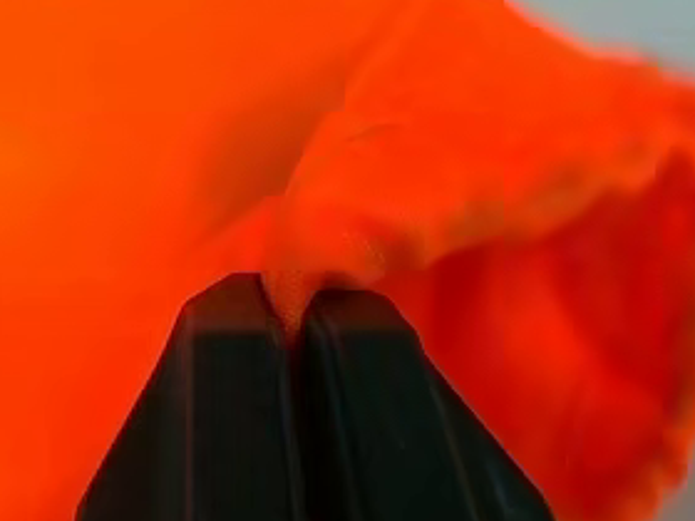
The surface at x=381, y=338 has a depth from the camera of 8 centimetres.
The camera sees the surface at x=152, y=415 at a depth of 7 centimetres.
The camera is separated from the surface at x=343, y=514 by 7 centimetres.
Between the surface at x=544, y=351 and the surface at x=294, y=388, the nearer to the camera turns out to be the surface at x=294, y=388.
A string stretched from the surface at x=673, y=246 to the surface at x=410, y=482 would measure 7 centimetres.
